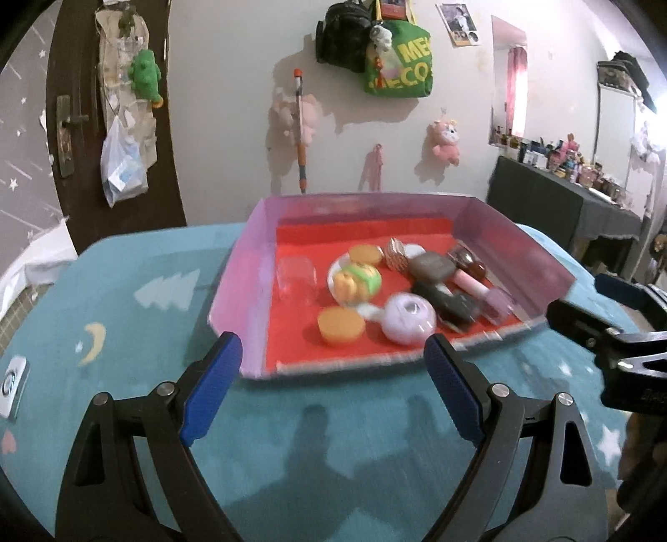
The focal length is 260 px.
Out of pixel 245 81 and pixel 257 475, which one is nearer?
pixel 257 475

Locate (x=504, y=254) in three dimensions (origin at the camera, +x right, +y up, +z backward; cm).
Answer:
(22.8, 1.6, -28.3)

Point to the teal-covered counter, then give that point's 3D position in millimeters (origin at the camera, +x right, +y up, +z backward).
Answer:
(138,259), at (-305, 11, -324)

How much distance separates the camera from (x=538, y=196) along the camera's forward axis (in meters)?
0.928

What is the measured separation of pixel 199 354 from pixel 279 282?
0.336 ft

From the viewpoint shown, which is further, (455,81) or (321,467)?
(455,81)

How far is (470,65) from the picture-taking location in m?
0.907

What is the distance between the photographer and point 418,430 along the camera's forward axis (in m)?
0.142

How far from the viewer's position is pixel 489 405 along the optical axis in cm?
6.0

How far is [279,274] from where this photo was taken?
243 millimetres

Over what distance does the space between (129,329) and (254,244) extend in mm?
171

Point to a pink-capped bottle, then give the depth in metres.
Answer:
[471,286], 0.244 metres

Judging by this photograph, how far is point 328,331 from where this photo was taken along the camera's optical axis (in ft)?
0.634

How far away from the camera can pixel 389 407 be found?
15.9 cm

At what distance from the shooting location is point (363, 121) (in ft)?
3.605

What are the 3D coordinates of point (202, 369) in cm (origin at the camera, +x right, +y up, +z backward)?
(-4.6, -3.7, -7.9)

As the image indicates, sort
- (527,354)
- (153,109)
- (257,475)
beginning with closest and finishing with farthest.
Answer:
(257,475)
(527,354)
(153,109)

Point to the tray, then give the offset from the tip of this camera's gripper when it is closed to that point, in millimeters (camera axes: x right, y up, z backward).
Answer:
(246,267), offset (-76, 34, -94)

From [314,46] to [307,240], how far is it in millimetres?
1113

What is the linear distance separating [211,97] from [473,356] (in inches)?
53.75
